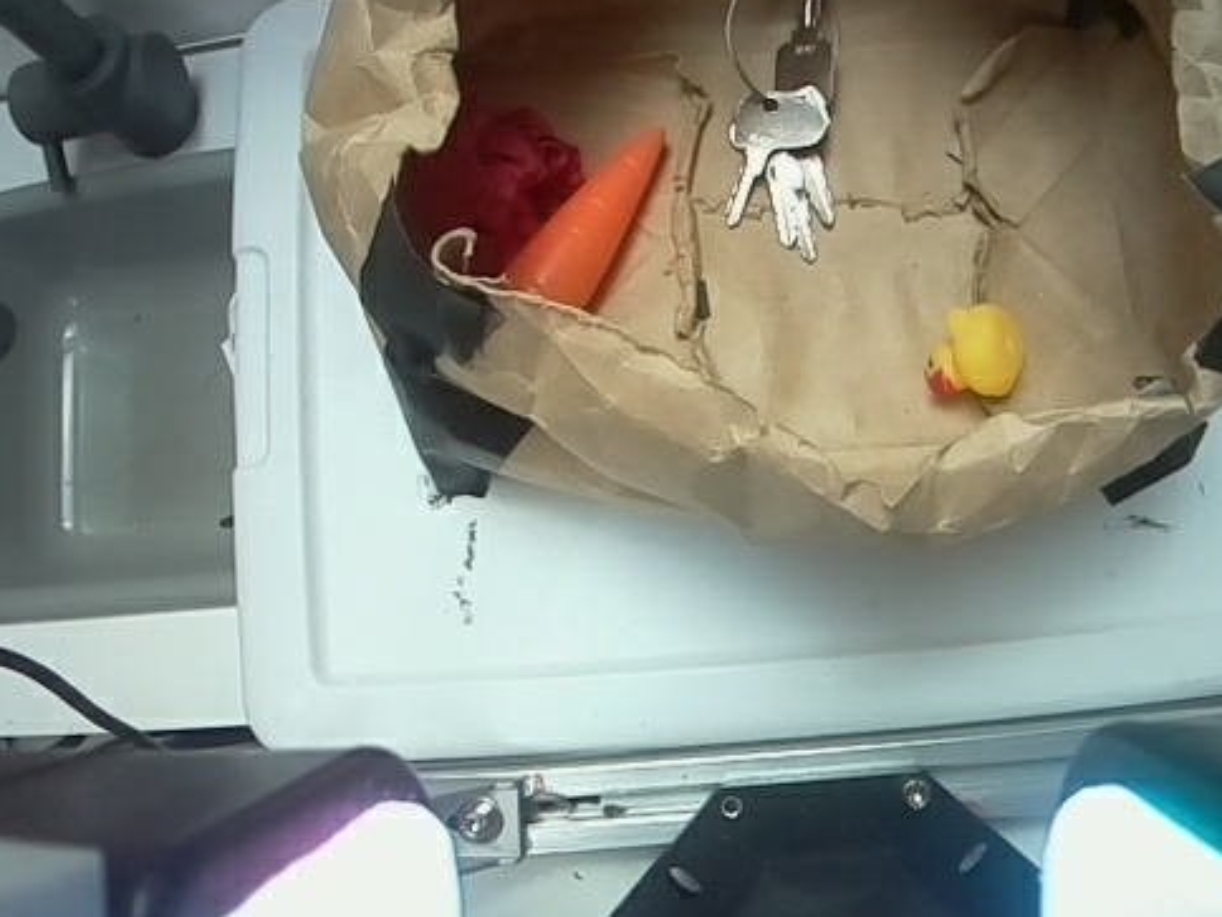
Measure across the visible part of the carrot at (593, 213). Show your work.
True size ~ 2.4 cm
Edge pixels: (571, 194), (624, 240)
Size in the image = sqrt((624 - 571)**2 + (240 - 194)**2) = 70 px
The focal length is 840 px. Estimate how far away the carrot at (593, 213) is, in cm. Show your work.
Distance = focal length * true size / size in the image = 840 * 2.4 / 70 = 28.8 cm
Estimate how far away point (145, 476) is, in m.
0.37
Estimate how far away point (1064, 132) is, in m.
0.30
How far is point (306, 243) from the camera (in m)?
0.31
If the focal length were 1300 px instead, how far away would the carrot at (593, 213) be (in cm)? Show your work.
Distance = focal length * true size / size in the image = 1300 * 2.4 / 70 = 44.6 cm
